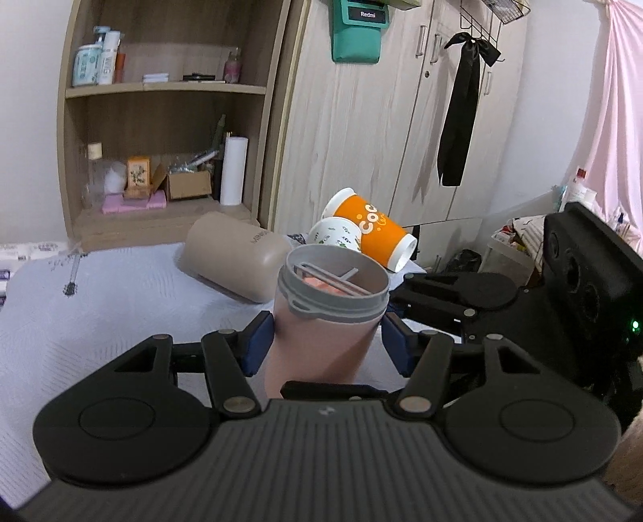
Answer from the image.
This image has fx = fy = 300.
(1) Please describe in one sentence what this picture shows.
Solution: A black robotic gripper with blue fingertips is positioned around a pink cup with a grey rim, with other cups lying on a white quilted surface and shelves and cupboards behind.
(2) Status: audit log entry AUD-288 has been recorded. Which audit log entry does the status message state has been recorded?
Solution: AUD-288
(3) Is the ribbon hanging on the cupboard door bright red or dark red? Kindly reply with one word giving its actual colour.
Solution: Black
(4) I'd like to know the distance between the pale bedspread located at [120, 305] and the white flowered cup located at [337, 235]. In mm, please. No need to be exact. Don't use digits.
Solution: Two hundred seventy-two millimetres
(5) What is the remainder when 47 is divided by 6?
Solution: The remainder is 5
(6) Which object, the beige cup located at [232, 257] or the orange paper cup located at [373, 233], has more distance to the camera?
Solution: The orange paper cup
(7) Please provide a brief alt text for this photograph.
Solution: Robotic gripper at a cup
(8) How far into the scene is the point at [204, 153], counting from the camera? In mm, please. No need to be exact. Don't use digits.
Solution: Eight hundred fourteen millimetres
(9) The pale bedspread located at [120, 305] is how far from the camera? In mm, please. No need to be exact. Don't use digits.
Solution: Two hundred fifty-nine millimetres
